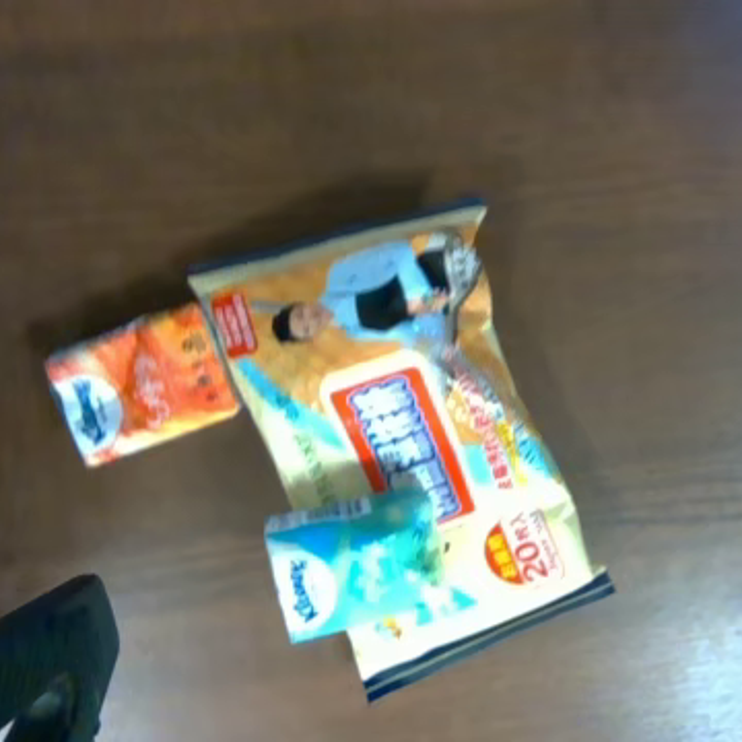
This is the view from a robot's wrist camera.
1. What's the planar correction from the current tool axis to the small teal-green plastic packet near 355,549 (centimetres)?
Left: 3.8 centimetres; down: 12.2 centimetres.
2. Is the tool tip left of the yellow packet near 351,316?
Nope.
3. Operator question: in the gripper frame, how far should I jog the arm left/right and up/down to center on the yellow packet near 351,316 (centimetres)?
Left: 4.0 centimetres; down: 3.3 centimetres.
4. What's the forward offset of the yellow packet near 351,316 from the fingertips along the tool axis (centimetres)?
19.9 centimetres.
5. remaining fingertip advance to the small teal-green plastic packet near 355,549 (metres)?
0.154 metres.
